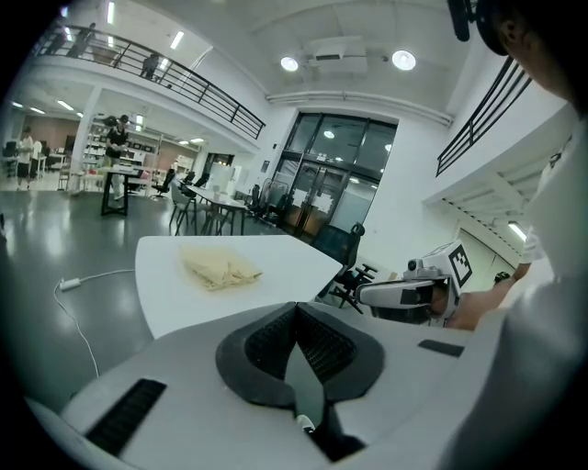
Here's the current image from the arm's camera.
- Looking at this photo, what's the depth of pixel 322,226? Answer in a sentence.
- Pixel 322,226 lies at roughly 175.9 centimetres from the camera.
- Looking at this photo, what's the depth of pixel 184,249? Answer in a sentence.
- Pixel 184,249 lies at roughly 47.3 centimetres from the camera.
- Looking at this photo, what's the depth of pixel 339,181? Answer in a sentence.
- Pixel 339,181 lies at roughly 399.0 centimetres from the camera.
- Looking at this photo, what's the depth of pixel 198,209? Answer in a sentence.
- Pixel 198,209 lies at roughly 203.8 centimetres from the camera.
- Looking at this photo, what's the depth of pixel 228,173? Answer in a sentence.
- Pixel 228,173 lies at roughly 526.3 centimetres from the camera.
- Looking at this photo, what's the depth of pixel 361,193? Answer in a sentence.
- Pixel 361,193 lies at roughly 378.2 centimetres from the camera.
